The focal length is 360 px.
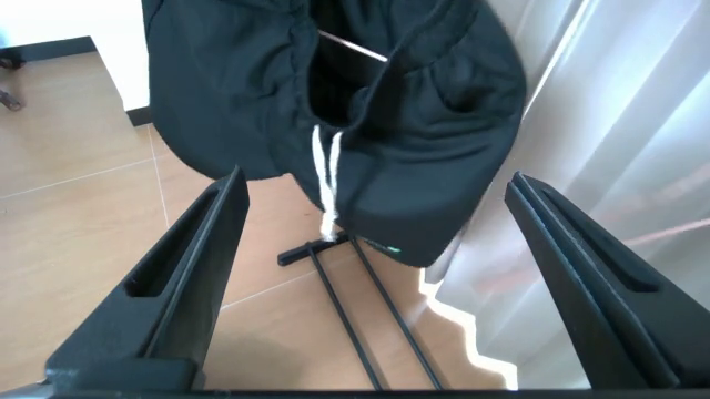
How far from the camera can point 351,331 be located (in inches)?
45.60

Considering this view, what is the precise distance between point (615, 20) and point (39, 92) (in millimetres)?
2431

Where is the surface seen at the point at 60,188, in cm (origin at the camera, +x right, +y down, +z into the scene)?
(-120.2, -4.5, 145.0)

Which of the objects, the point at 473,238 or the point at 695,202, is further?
the point at 473,238

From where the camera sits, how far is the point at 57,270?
4.020 ft

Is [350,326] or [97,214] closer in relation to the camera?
[350,326]

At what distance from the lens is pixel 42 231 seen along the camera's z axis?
1.320m

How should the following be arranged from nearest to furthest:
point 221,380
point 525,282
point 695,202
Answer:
point 695,202, point 525,282, point 221,380

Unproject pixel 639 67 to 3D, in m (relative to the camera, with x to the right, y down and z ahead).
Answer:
(0.412, -0.192, 0.512)

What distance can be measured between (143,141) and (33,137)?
486mm

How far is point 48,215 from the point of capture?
4.476ft

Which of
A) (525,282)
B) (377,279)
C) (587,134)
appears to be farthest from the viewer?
(377,279)

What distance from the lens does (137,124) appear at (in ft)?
5.708

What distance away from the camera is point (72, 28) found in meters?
2.000

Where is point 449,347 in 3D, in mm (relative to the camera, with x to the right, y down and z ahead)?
(313, 481, 1166)

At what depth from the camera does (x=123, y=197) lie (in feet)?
4.752

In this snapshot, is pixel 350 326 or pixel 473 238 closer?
pixel 473 238

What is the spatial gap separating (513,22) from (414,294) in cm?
90.8

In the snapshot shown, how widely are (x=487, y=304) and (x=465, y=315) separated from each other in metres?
0.139

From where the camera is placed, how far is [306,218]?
1466 mm

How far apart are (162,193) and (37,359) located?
0.679m

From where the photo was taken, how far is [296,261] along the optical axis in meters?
1.327

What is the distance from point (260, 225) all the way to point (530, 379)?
104.3 cm
